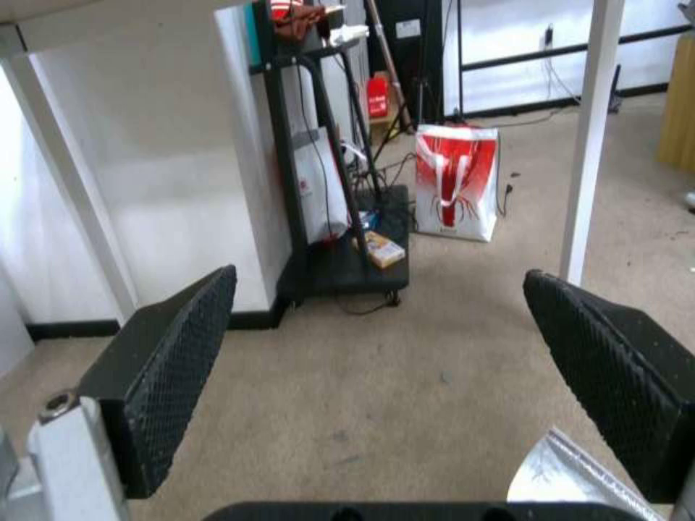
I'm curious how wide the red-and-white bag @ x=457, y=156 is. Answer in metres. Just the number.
0.28
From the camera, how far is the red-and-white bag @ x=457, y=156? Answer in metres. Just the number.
1.20
